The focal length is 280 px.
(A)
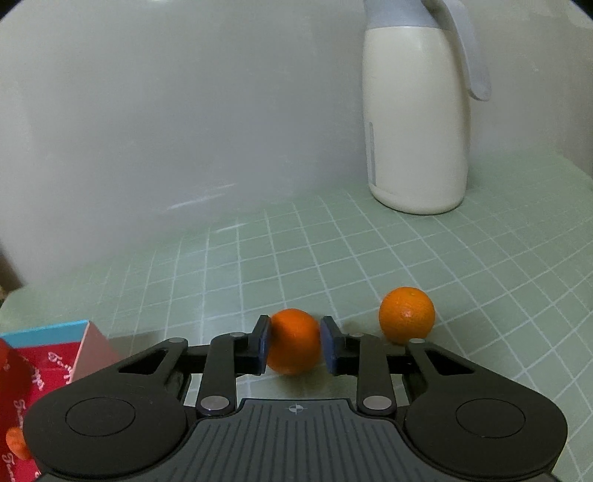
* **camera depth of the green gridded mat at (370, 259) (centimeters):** 25
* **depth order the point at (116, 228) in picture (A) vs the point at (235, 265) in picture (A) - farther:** point at (116, 228) in picture (A)
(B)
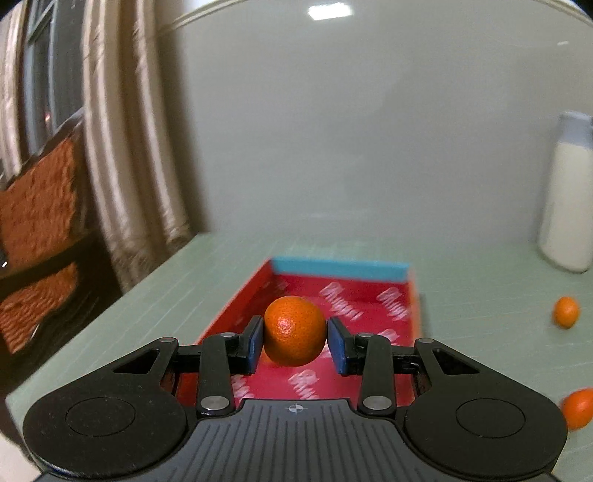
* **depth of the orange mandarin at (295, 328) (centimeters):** 13
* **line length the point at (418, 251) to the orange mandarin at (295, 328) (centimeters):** 35
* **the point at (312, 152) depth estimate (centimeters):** 49
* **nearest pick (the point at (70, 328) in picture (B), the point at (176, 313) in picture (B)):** point at (176, 313) in picture (B)
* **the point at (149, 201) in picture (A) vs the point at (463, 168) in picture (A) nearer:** point at (463, 168) in picture (A)
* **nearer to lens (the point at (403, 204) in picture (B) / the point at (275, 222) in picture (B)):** point at (403, 204) in picture (B)
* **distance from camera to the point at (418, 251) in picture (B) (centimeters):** 42
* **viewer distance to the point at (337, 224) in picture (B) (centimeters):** 54
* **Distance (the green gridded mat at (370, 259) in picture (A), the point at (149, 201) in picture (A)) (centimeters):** 31
